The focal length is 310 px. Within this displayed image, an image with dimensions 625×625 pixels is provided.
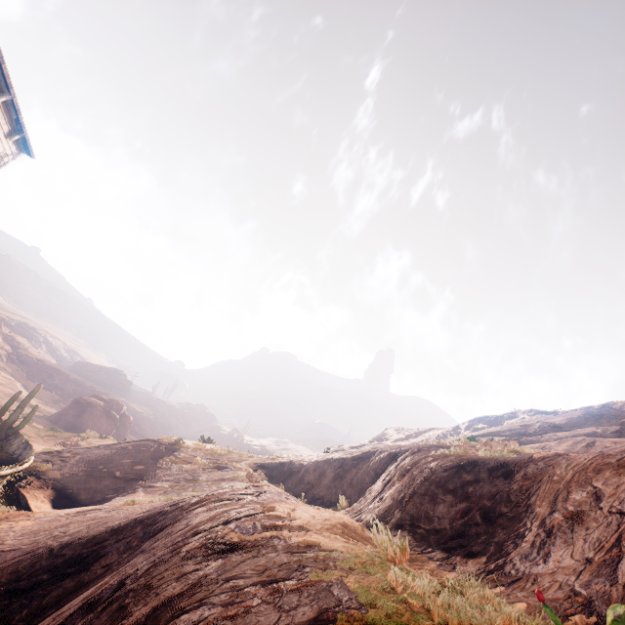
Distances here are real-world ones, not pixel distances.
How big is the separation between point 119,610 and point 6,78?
578 inches

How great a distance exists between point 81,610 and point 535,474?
8.03 meters

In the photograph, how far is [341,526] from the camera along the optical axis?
390cm

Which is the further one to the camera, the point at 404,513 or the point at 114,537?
the point at 404,513

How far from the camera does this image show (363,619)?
2180 millimetres

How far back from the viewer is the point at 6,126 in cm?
1128

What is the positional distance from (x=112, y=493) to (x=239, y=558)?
46.0ft

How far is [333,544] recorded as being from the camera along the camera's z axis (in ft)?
10.5

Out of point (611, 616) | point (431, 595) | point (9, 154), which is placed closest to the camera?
point (611, 616)

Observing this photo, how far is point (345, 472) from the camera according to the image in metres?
15.1

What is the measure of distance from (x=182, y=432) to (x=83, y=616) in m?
74.5

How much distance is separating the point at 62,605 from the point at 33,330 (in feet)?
276

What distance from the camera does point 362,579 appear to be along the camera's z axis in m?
2.61

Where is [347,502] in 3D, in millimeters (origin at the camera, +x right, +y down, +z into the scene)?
(1330, 7289, 11992)

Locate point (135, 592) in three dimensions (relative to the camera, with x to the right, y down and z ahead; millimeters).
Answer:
(-1731, 2733, 3053)

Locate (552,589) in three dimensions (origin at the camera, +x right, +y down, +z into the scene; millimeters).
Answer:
(3025, 3494, 3943)

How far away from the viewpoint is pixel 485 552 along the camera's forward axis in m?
5.45

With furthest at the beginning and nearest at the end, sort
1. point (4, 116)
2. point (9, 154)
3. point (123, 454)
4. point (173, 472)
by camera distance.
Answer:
point (123, 454), point (173, 472), point (9, 154), point (4, 116)

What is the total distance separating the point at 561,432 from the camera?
834 inches

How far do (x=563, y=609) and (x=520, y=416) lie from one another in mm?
35244

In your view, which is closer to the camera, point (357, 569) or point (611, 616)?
point (611, 616)

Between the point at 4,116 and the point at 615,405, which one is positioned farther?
the point at 615,405

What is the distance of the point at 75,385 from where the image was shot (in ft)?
196
